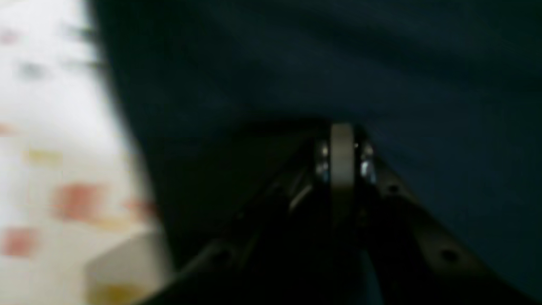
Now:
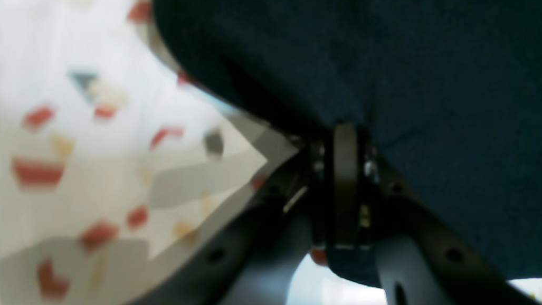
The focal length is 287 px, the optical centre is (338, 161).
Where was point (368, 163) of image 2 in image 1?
on the gripper
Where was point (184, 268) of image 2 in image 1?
on the gripper
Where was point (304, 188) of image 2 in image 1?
on the gripper
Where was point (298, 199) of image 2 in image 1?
on the gripper
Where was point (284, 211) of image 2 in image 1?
on the gripper
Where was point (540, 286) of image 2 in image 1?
out of view
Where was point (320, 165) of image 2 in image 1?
on the gripper
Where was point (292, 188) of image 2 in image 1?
on the gripper
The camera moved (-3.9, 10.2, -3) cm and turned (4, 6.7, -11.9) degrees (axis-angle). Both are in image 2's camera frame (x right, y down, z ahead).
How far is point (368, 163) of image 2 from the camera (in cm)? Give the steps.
Match in image 1: it moves with the camera, so can't triangulate
Estimated depth ≈ 9.8 cm
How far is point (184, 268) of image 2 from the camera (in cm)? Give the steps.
Match in image 1: it moves with the camera, so can't triangulate
Estimated depth ≈ 6.0 cm
